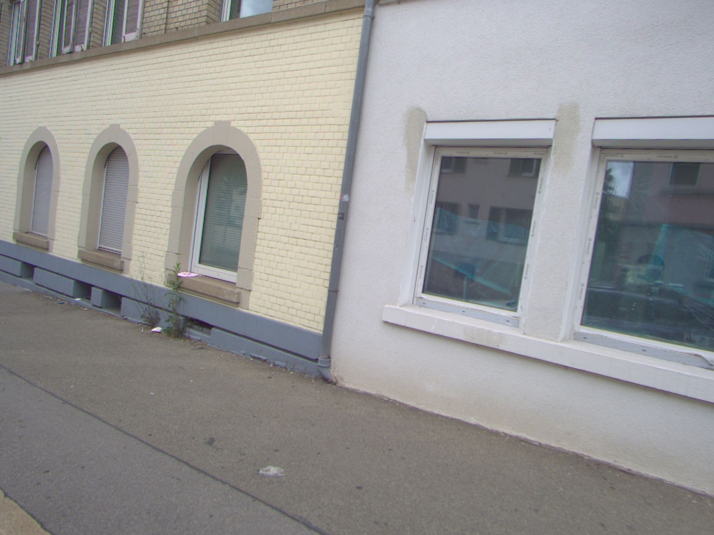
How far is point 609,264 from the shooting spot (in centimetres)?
345

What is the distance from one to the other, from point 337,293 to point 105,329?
375cm

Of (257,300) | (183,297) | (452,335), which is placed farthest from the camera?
(183,297)

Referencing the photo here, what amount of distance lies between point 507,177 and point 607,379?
1820 millimetres

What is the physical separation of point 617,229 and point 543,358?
116 cm

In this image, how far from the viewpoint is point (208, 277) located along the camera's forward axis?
20.6 feet

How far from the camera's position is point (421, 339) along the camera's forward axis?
13.5ft

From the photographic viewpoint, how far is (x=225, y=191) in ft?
20.3

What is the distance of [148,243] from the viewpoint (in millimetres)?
6725

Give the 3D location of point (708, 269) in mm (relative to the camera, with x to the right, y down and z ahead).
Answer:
(2570, 12, 3071)

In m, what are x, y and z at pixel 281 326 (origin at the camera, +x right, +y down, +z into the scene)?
(-0.86, 0.65, 5.09)

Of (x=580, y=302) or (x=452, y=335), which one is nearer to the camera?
(x=580, y=302)

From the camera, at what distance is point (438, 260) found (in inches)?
170

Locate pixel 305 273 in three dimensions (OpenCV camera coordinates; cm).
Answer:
(-58, 7, 501)

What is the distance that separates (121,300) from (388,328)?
5.34 meters

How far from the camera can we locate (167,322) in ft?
20.5

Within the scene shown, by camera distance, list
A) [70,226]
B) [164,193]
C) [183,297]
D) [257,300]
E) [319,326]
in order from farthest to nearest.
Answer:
[70,226], [164,193], [183,297], [257,300], [319,326]

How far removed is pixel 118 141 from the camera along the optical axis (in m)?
7.23

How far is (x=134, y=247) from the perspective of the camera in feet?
22.8

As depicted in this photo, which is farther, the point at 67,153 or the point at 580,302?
the point at 67,153

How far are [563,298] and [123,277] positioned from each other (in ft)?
21.1

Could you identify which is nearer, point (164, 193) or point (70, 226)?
point (164, 193)

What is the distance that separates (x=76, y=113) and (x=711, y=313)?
952cm
